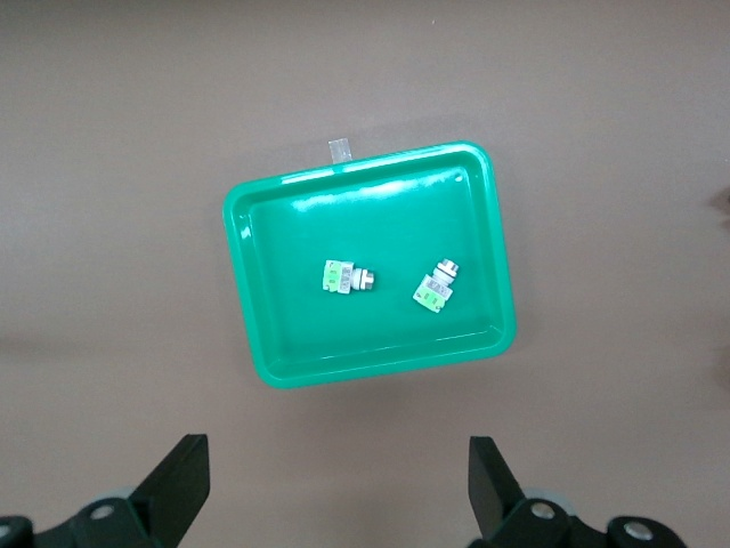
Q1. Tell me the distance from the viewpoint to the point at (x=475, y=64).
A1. 0.533 meters

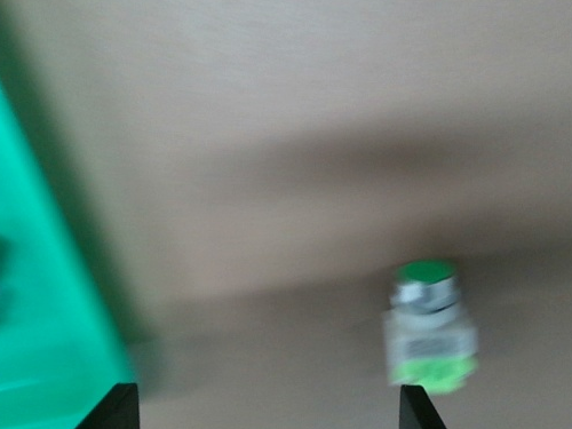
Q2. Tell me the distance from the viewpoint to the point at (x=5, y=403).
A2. 0.275 meters

